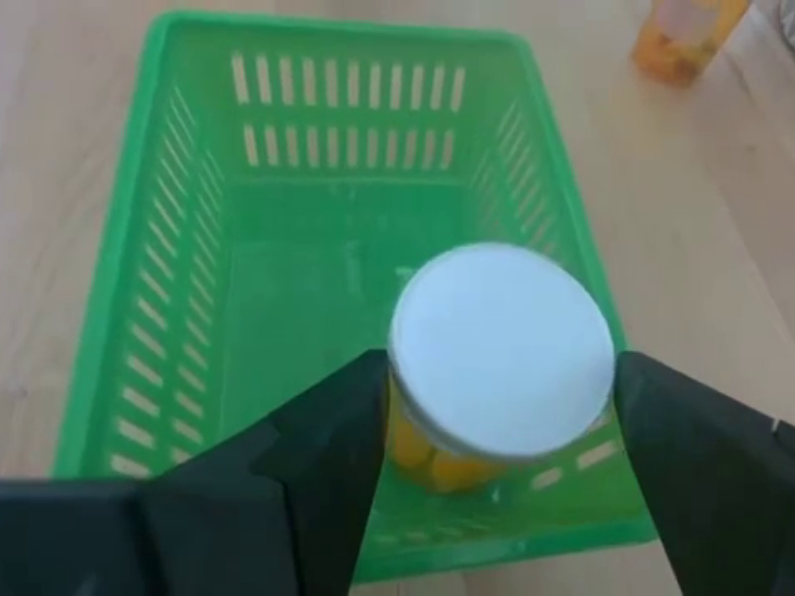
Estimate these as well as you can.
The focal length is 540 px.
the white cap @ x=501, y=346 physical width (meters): 0.04
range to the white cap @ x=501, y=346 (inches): 4
